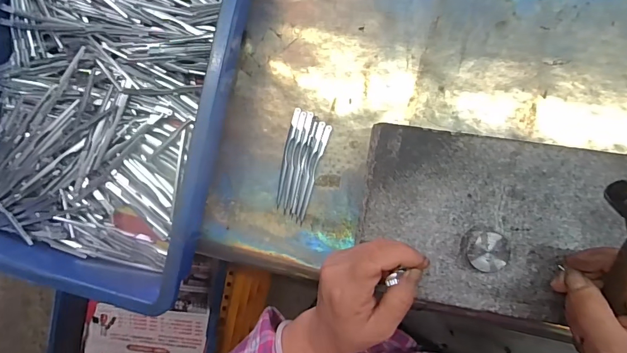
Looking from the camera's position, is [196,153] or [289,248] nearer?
[196,153]

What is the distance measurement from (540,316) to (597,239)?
0.266 ft

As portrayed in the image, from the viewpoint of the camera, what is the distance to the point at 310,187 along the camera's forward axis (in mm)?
421

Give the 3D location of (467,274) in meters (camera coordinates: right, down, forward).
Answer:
(0.136, 0.086, 0.346)

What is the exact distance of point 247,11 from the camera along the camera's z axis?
419 mm

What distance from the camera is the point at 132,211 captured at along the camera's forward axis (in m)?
0.438

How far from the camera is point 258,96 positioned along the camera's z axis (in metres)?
0.424

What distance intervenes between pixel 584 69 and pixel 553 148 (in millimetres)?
110

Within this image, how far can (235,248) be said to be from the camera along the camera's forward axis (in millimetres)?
428

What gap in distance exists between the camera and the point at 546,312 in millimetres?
340

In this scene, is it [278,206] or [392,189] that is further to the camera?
[278,206]

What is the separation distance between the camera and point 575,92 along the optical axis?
0.383 meters

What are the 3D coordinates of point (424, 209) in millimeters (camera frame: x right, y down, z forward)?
(99, 30, 350)

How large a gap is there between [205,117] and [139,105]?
0.108 m

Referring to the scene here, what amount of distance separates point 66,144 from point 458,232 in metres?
0.408

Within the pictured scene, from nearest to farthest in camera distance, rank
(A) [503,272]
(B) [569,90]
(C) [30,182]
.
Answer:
(A) [503,272] → (B) [569,90] → (C) [30,182]

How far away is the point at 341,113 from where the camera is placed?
41.5 cm

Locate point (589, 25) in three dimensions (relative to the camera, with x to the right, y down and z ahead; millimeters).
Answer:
(267, -146, 379)

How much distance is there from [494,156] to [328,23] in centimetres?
21.5

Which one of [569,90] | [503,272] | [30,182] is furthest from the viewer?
[30,182]

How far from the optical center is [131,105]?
415 mm

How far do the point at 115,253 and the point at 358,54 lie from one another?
337 mm

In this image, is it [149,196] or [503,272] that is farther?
[149,196]
